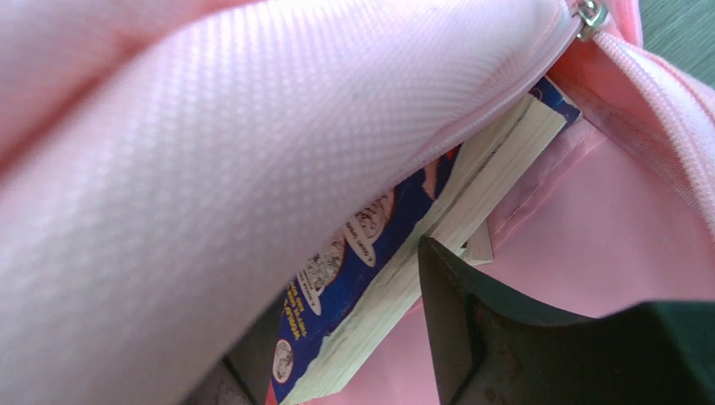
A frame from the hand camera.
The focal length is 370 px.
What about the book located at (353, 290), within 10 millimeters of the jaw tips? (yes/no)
No.
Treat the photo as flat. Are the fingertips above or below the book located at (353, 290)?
Above.
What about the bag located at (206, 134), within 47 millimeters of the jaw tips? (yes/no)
No.
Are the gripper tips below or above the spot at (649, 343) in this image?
Above.
